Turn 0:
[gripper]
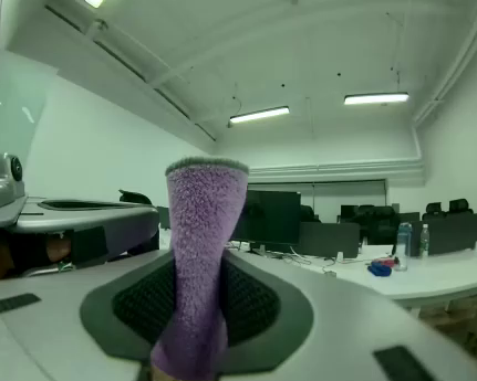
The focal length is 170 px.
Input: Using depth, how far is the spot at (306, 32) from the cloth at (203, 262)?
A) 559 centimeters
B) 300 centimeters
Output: B)
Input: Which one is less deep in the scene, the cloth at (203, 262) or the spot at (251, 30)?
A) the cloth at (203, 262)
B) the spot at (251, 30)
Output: A)
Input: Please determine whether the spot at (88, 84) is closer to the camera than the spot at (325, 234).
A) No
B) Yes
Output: A)
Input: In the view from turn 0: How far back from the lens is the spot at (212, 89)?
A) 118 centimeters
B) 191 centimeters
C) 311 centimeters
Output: C)
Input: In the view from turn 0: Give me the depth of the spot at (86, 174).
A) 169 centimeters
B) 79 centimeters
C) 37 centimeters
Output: A)
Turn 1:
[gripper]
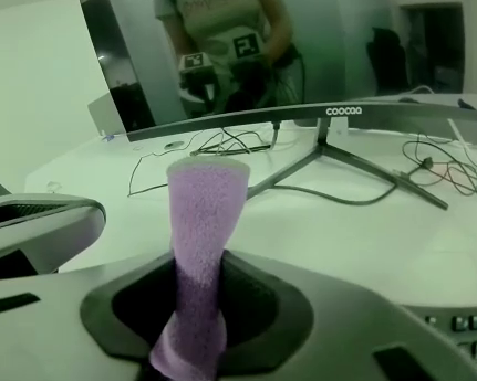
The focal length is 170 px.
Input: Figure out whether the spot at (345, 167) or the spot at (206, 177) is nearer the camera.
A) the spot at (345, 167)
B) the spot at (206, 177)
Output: B)
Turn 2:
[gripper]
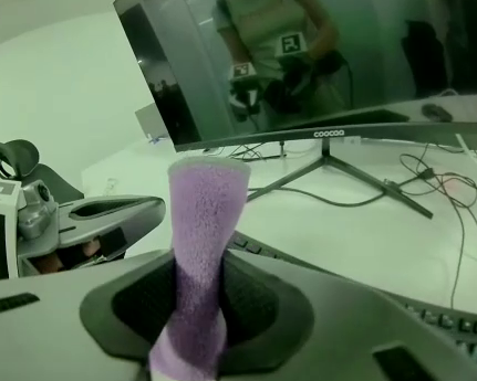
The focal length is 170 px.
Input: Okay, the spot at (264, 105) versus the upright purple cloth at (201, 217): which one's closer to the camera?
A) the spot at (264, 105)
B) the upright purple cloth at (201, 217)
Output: B)
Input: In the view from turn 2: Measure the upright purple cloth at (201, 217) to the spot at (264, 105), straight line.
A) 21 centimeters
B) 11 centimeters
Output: A)
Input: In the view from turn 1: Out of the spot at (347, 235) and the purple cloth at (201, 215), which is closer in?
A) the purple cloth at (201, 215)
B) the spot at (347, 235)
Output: A)
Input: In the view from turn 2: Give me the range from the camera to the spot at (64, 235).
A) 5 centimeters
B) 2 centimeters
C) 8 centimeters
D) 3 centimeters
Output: C)
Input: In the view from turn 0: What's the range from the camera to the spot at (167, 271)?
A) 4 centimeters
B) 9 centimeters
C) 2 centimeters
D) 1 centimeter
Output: B)
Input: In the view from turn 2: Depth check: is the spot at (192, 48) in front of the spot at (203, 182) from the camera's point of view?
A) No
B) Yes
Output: A)
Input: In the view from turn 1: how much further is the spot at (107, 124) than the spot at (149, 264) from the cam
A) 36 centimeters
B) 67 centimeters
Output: B)
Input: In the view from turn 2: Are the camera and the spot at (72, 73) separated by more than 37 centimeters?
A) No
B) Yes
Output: B)
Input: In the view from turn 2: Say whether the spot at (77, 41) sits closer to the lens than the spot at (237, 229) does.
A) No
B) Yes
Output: A)
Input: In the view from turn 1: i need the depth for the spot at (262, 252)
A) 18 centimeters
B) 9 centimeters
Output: A)
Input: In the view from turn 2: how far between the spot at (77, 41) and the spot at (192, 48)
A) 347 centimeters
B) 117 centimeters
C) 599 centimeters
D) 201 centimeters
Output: D)
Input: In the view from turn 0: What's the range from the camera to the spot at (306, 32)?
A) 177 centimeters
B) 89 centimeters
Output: A)
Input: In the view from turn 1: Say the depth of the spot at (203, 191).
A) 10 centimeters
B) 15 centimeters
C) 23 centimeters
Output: A)
